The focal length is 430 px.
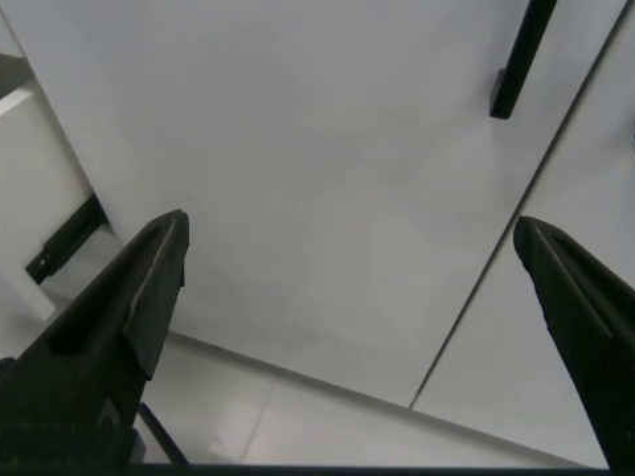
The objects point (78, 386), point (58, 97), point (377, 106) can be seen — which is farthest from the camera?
point (58, 97)

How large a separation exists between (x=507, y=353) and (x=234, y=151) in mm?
303

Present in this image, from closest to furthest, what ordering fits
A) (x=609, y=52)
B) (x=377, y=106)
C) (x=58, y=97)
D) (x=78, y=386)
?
1. (x=78, y=386)
2. (x=609, y=52)
3. (x=377, y=106)
4. (x=58, y=97)

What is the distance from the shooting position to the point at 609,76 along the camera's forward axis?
0.210m

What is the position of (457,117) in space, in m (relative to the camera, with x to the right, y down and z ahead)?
(0.082, -0.071, 0.254)

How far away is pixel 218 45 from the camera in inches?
10.83

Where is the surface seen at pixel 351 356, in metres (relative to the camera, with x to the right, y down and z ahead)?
(0.039, 0.138, 0.504)

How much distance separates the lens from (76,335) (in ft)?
0.266

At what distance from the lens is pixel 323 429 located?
0.627 meters

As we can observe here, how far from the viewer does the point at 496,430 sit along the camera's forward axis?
1.656 feet

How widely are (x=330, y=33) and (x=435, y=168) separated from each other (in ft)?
0.352

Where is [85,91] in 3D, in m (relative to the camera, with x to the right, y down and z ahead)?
(-0.185, -0.117, 0.345)

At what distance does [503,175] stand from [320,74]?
13.0cm

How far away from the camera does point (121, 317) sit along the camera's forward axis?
8.6 centimetres

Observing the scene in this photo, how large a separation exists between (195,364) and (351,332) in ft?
1.136

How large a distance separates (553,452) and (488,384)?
15.0cm

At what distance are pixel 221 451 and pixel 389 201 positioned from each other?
1.604 ft

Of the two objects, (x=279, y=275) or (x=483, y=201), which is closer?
(x=483, y=201)

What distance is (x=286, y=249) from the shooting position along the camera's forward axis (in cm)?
40.5

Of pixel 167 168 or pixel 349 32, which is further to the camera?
pixel 167 168

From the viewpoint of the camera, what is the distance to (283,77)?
0.904 feet

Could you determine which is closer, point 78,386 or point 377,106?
point 78,386

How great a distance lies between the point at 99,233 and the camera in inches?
20.15
